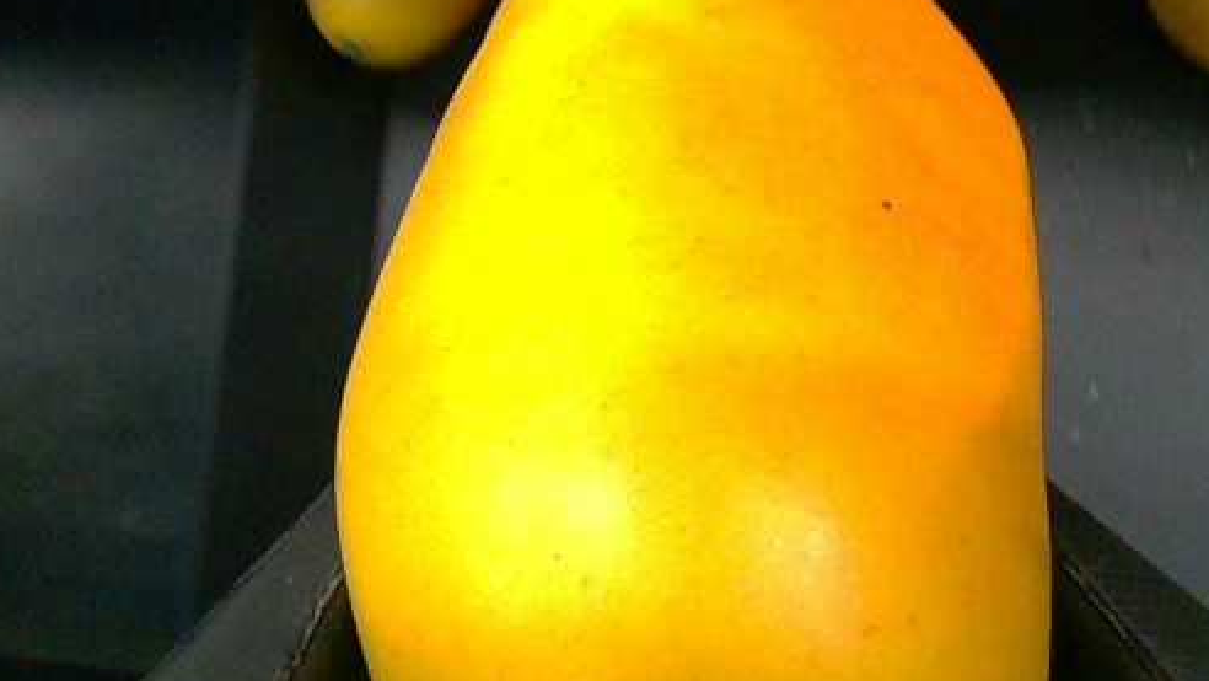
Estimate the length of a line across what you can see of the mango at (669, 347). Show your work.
True span ~ 5.3 cm
Opposite edges: (357, 347), (1040, 347)
Span in the image = 1040 - 357 = 683 px
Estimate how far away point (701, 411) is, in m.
0.06
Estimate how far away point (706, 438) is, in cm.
6.1
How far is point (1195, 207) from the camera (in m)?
0.28
